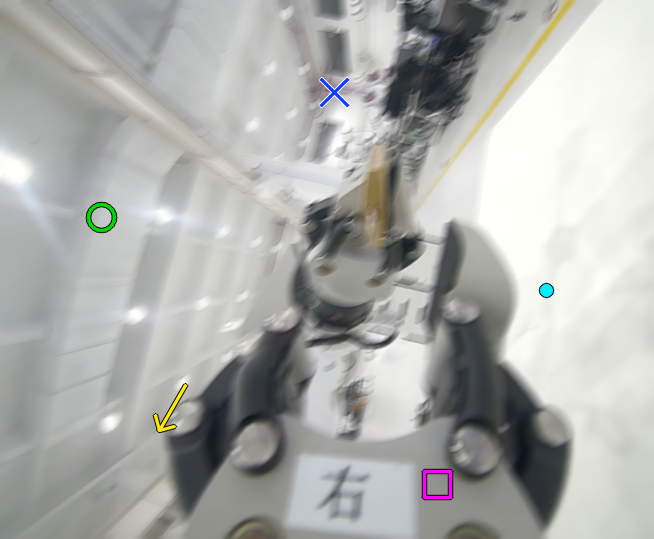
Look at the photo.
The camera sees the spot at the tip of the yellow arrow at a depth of 6.2 metres.
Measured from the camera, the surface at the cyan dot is 0.3 metres away.
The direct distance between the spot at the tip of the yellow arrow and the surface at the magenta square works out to 7.7 metres.
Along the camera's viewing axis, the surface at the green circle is 3.9 metres out.
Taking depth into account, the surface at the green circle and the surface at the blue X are 6.3 metres apart.
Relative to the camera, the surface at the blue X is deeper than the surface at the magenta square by 7.5 metres.
